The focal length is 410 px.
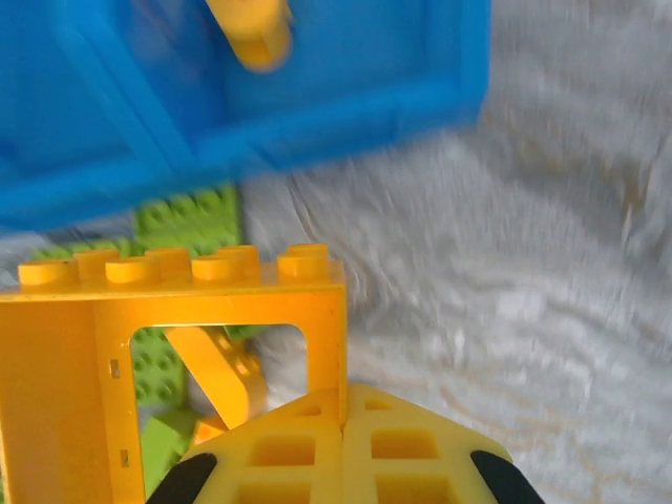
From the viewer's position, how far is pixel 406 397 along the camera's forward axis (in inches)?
8.62

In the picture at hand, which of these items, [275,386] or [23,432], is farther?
[275,386]

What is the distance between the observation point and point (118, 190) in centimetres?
21.0

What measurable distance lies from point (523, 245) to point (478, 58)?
10.2 cm

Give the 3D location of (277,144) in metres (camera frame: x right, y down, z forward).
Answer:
(-0.029, -0.052, 0.198)

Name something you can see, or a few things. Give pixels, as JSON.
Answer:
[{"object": "orange window-frame lego", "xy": [180, 316]}]

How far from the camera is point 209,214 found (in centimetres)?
24.1

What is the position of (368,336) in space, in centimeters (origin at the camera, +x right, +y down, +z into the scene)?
(1.7, 4.7, 22.7)

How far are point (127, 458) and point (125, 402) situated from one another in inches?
0.63

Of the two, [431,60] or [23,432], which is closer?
[23,432]

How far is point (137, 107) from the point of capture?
0.571ft

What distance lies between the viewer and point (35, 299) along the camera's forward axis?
7.4 centimetres

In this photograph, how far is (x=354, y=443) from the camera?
0.066 m

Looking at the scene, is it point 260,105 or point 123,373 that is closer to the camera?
point 123,373

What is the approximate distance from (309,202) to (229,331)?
0.087 meters

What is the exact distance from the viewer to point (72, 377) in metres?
0.101

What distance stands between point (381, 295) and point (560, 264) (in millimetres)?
97

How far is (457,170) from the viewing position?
0.768 feet
